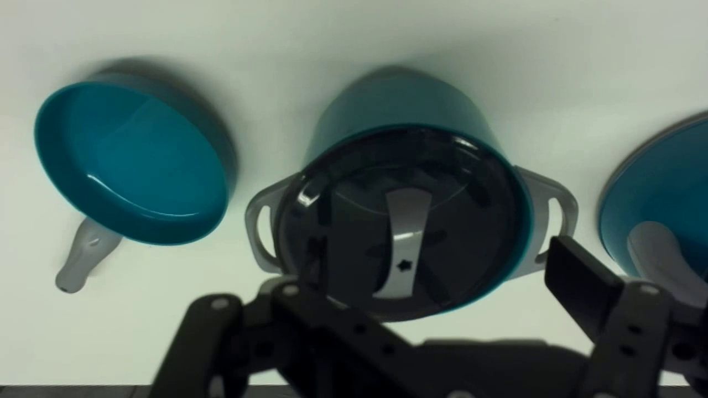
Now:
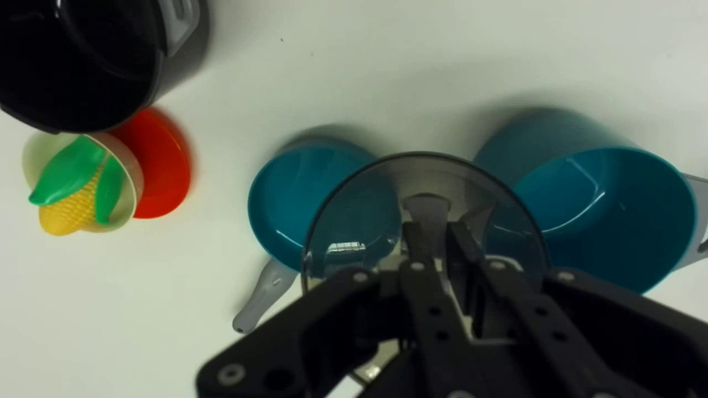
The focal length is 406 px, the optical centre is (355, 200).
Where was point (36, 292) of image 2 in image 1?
out of view
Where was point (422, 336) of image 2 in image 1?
on the gripper
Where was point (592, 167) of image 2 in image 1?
hidden
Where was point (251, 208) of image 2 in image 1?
[43, 152]
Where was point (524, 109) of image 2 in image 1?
[382, 66]
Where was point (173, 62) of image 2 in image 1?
out of view
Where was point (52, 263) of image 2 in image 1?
out of view
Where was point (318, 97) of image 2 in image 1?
[123, 17]
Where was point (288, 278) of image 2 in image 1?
[108, 240]
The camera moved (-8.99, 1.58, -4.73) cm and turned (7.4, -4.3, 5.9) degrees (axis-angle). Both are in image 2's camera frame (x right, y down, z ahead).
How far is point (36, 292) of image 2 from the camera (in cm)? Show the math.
Same point in image 1: out of view, so can't triangulate
Estimated depth: about 39.4 cm
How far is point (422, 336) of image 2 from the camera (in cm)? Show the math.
Same point in image 1: it moves with the camera, so can't triangulate
Estimated depth: about 8.9 cm
